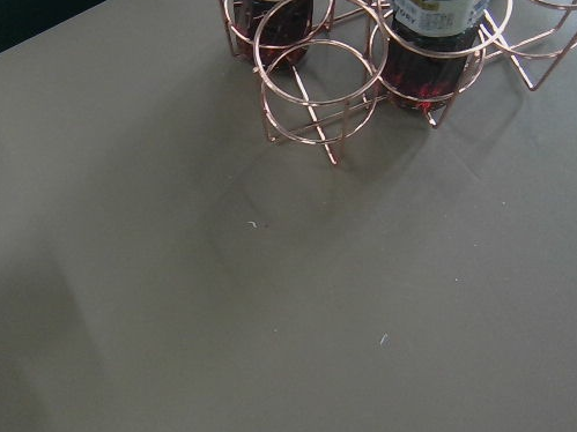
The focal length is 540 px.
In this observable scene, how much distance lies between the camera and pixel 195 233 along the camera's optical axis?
1.447ft

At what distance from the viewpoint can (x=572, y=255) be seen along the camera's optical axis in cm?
42.4

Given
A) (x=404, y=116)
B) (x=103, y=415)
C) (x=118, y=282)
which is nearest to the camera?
(x=103, y=415)

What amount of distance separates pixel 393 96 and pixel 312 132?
2.85 inches

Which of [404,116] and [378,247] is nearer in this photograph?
[378,247]

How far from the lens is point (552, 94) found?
463 mm

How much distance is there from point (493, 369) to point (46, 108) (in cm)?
43.3

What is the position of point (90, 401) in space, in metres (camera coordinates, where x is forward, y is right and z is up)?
(0.407, -0.152, -0.143)

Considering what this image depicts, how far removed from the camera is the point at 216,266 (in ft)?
1.42

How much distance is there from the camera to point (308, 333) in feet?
1.36

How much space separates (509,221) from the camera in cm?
43.3

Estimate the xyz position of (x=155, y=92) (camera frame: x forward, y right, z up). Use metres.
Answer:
(0.480, -0.119, 0.110)

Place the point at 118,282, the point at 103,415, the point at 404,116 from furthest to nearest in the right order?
1. the point at 404,116
2. the point at 118,282
3. the point at 103,415

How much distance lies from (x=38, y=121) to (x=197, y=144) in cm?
14.8

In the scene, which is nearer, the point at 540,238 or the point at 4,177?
the point at 540,238

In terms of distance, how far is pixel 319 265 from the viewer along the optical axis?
42.9 cm

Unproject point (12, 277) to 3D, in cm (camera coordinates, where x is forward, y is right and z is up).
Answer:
(43.7, -22.9, -5.1)

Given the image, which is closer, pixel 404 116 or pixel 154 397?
pixel 154 397

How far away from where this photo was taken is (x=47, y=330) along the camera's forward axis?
0.42 m

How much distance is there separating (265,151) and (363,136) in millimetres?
84

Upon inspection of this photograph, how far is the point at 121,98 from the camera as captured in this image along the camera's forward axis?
480 millimetres

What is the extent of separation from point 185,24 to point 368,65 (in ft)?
0.60

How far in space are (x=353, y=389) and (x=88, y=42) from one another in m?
0.39
